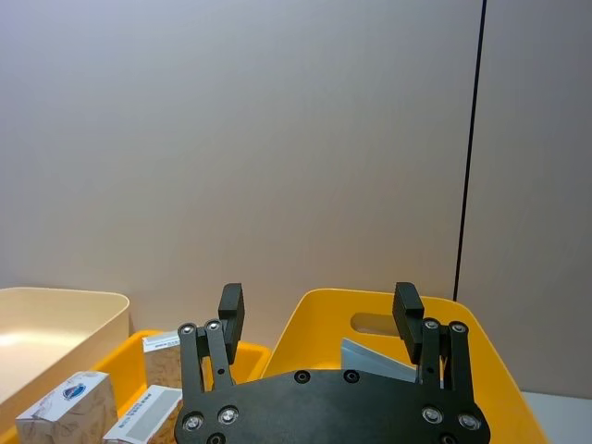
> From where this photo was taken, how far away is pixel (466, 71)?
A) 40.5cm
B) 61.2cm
A)
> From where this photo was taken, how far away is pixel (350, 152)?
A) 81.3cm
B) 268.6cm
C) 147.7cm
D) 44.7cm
D)
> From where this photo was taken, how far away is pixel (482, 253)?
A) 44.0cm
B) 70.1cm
A)
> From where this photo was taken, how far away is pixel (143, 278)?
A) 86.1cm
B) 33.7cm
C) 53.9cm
C)
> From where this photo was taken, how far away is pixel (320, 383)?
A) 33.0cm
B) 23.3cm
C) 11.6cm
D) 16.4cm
C)
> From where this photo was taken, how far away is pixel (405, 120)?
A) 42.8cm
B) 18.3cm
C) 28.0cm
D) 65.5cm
A)
